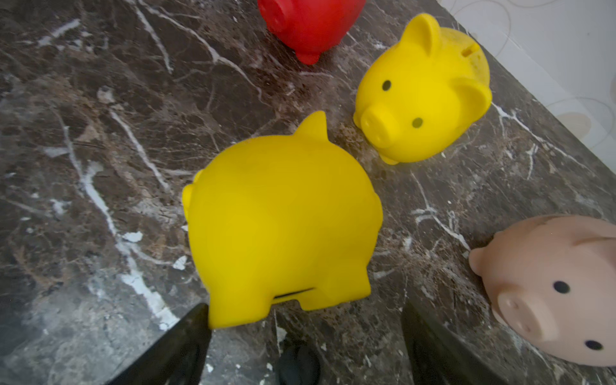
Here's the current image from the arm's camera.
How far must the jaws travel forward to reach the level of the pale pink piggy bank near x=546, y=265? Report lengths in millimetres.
approximately 60 millimetres

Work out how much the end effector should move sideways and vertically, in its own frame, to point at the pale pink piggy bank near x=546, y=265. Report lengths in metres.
0.178 metres right; 0.030 metres down

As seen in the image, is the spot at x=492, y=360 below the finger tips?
yes

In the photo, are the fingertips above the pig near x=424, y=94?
no

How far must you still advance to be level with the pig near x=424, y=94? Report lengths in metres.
approximately 0.110 metres

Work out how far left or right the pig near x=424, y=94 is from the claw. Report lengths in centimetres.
8.6 centimetres right

